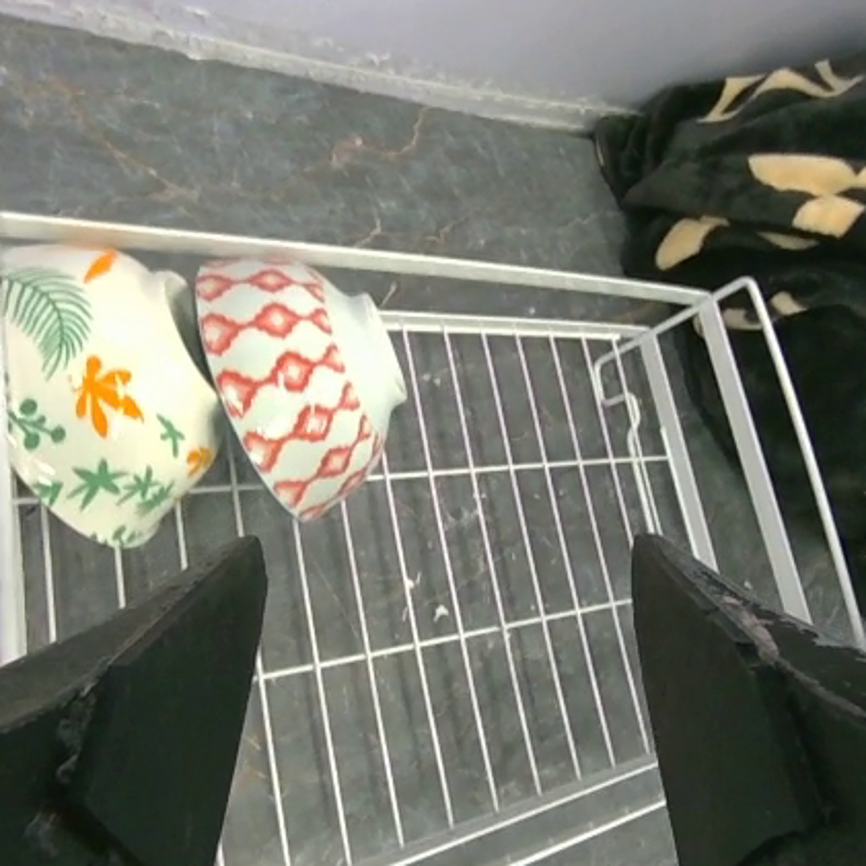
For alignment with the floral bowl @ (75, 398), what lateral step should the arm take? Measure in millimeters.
117 millimeters to the left.
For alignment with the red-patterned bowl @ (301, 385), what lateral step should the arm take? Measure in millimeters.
54 millimeters to the left.
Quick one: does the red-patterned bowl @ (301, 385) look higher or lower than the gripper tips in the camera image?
In the camera image, the red-patterned bowl @ (301, 385) appears higher than the gripper tips.
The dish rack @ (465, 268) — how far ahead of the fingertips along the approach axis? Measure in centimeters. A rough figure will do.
24 centimeters more.
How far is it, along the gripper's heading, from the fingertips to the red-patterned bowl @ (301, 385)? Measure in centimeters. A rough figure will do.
Roughly 13 centimeters ahead of the tips.
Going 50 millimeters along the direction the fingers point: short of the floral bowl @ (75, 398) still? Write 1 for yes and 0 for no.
1
